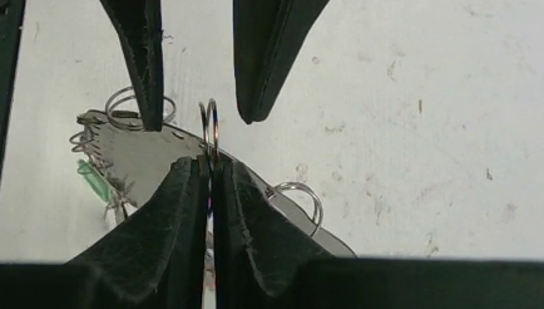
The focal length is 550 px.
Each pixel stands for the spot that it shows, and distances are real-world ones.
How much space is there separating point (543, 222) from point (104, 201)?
411 millimetres

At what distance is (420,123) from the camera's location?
0.505m

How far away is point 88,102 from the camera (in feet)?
1.261

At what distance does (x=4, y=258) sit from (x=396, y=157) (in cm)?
32.3

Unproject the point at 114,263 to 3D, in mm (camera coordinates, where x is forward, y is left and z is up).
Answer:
(77, 22, -15)

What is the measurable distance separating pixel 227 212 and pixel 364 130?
38.3 cm

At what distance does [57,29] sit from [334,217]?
26.2 centimetres

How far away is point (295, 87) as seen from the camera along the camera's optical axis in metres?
0.458

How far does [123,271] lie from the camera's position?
7.3 centimetres

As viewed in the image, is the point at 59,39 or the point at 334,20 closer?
the point at 59,39

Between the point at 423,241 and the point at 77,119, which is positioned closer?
the point at 77,119

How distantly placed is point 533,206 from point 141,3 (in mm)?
523

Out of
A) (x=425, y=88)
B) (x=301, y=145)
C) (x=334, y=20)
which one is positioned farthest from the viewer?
(x=425, y=88)

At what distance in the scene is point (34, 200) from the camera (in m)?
0.362

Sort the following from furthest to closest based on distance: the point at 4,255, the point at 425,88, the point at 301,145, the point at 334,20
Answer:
the point at 425,88 → the point at 334,20 → the point at 301,145 → the point at 4,255

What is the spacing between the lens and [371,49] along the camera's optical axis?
1.627 ft

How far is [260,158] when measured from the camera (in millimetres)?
435

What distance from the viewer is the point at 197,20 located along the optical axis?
430 millimetres

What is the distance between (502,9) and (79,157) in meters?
0.447

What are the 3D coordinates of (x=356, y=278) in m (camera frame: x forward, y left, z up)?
(0.036, -0.005, -0.008)

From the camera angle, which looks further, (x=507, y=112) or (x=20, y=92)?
(x=507, y=112)

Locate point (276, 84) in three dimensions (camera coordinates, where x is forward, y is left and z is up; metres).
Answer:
(0.140, -0.001, 0.018)

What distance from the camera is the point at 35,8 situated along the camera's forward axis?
1.238ft
